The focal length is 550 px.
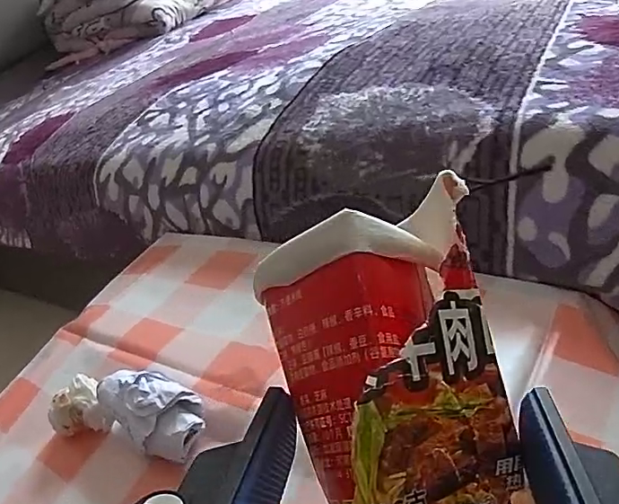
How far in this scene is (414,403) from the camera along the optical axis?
0.326 feet

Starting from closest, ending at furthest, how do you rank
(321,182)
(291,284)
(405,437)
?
1. (405,437)
2. (291,284)
3. (321,182)

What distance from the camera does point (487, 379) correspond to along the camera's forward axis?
10.6 cm

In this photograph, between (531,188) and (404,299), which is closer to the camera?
(404,299)

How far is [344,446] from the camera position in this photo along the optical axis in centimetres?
10.4

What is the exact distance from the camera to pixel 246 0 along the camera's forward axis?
1.704 m

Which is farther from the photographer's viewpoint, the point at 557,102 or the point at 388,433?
the point at 557,102

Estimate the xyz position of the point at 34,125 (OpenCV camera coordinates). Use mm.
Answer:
(-600, -267, 1064)

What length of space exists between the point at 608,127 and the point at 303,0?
3.655 feet

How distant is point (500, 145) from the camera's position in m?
0.428

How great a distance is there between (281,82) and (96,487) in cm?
48.5

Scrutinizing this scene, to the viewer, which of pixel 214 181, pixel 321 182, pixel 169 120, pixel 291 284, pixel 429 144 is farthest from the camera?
pixel 169 120

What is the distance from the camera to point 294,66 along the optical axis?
0.701 metres

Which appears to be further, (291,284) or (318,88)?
(318,88)

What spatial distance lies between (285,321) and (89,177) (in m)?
0.692

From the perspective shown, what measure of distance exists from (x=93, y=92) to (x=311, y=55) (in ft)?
2.088

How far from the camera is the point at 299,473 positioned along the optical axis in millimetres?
325

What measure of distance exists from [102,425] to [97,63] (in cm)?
141.6

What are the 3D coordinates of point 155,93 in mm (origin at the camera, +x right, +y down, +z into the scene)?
(-256, -253, 852)

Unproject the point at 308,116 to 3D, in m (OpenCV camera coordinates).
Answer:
(-0.004, -0.140, 0.564)

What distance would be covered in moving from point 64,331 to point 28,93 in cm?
131.2

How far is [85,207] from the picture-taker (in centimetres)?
75.2

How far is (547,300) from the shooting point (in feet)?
1.280
